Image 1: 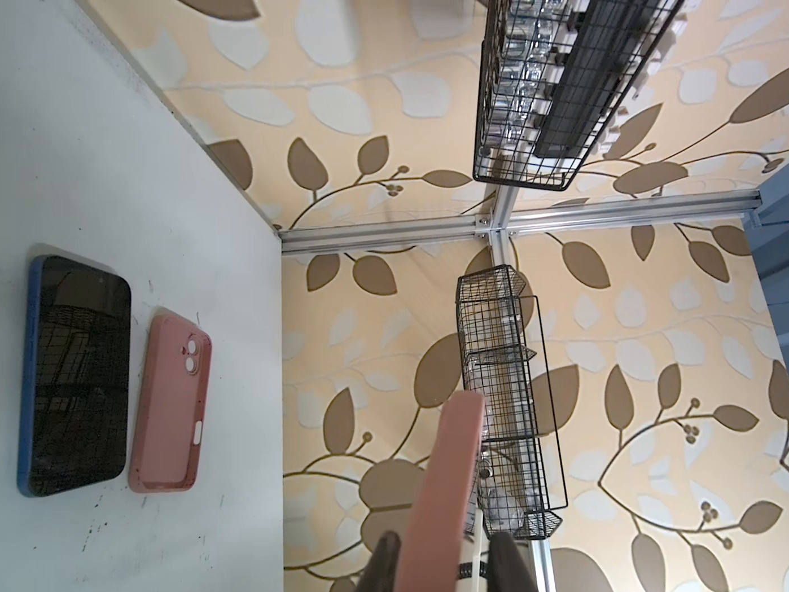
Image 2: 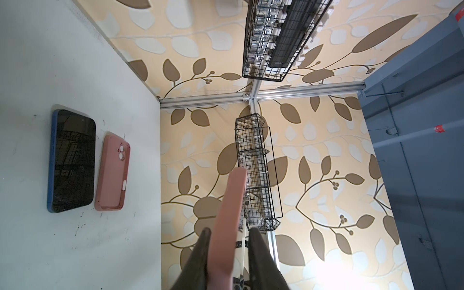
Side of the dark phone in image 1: left.
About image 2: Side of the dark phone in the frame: left.
